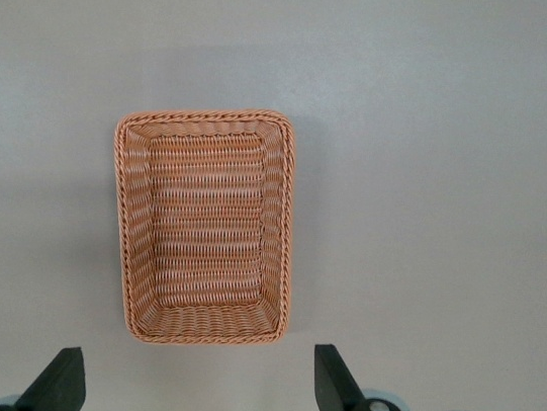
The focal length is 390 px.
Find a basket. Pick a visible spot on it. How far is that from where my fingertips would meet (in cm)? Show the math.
Where the fingertips would meet: pixel (200, 352), depth ~ 16.4 cm
Basket: pixel (204, 177), depth ~ 59.6 cm
Ahead = object depth - fingertip depth = 59.6 - 16.4 = 43.2 cm
Right of the fingertips ~ -2.2 cm
Down from the fingertips ~ -10.9 cm
Straight-line distance = sqrt(ahead**2 + right**2 + down**2) = sqrt(43.2**2 + (-2.2)**2 + (-10.9)**2) = 44.6 cm
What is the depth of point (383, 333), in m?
0.638
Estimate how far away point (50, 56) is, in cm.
57.1
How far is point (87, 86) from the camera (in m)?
0.578
